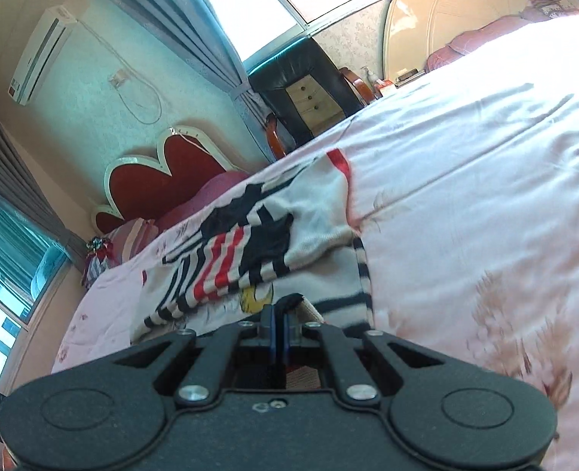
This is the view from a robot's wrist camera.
point x=132, y=201 or point x=186, y=287 nearer camera: Point x=186, y=287.
3D dist point x=355, y=288 to point x=133, y=21: 78.1 in.
point x=385, y=70 camera depth: 55.1 in.
